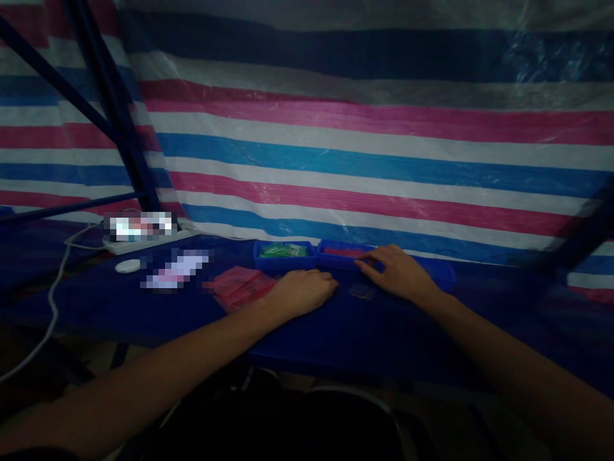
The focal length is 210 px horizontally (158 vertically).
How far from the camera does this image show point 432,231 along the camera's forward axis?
0.617 m

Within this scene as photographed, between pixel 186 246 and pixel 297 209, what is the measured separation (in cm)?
38.7

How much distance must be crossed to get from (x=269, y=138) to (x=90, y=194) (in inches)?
25.33

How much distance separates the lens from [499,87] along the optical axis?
0.401 m

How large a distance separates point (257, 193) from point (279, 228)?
14.7 cm

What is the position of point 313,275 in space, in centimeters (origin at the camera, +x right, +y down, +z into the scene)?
(1.0, 10.3, 35.3)

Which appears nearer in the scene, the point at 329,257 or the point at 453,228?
the point at 329,257

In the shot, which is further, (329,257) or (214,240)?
(214,240)

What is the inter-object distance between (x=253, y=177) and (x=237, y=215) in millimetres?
170

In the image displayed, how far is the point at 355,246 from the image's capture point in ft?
1.812

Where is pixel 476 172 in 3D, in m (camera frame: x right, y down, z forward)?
(0.422, -0.190, 0.541)

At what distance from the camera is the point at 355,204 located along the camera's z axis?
60.3cm

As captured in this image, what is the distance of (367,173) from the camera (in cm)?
56.6

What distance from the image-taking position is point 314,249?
1.677 feet

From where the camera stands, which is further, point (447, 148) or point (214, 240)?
point (214, 240)

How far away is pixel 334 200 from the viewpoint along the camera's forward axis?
60.1 cm

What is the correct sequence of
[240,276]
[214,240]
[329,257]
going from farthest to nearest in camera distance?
[214,240], [329,257], [240,276]

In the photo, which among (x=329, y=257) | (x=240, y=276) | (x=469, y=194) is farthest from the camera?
(x=469, y=194)

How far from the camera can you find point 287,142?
21.00 inches

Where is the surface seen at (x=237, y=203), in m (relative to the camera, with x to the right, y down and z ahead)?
(-0.208, -0.108, 0.618)

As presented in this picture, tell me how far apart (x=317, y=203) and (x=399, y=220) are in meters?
0.246

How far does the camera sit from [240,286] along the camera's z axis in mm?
403

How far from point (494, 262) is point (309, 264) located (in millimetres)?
522
